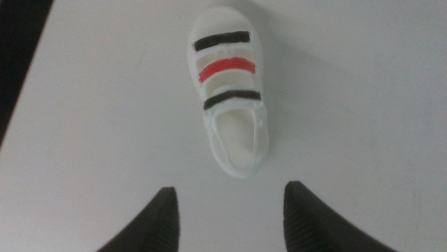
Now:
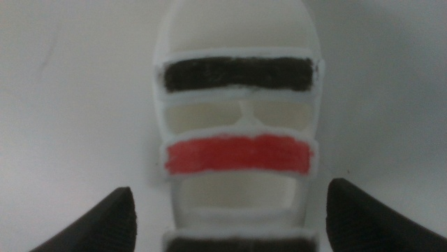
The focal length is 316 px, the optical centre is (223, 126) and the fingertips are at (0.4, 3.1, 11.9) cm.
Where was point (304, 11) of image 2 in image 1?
[242, 15]
